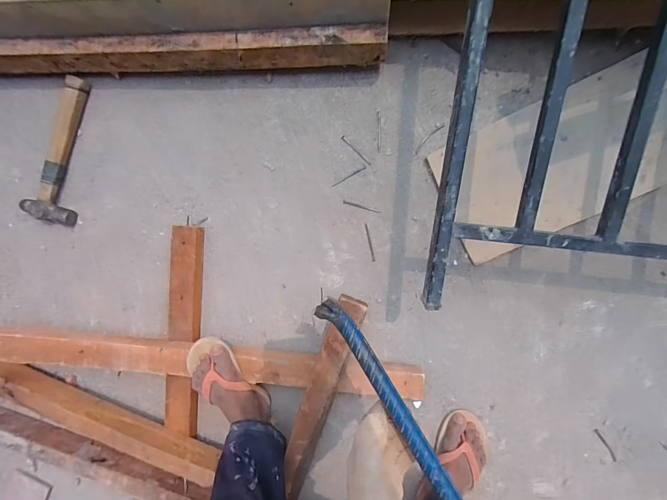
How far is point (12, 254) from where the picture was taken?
0.752 m

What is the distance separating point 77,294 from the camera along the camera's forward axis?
2.441 ft

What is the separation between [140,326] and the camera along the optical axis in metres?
0.738

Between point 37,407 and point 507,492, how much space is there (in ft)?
3.125

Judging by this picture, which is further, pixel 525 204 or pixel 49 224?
pixel 49 224

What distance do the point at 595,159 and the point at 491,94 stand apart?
222mm

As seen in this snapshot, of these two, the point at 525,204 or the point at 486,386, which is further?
the point at 486,386

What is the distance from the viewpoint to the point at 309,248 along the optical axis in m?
0.701

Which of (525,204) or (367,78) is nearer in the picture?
(525,204)

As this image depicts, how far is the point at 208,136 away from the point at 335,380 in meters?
0.536

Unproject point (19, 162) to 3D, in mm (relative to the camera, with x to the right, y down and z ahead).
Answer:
(-668, -185, 726)

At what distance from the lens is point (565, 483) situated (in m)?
0.680

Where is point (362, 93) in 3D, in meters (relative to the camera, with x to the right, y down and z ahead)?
(0.055, -0.302, 0.657)

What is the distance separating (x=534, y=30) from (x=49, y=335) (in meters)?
1.042

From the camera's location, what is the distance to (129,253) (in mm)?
729

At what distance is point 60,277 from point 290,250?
1.683ft

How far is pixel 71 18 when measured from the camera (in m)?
0.581

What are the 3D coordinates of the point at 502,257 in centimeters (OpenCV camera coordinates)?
(32.8, 1.5, 66.2)

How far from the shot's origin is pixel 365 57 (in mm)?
602

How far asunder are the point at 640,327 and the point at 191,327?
0.876m

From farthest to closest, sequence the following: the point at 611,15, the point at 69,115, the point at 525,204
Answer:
the point at 69,115
the point at 611,15
the point at 525,204

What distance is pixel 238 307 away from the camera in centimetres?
72.0

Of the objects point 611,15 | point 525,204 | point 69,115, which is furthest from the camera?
point 69,115
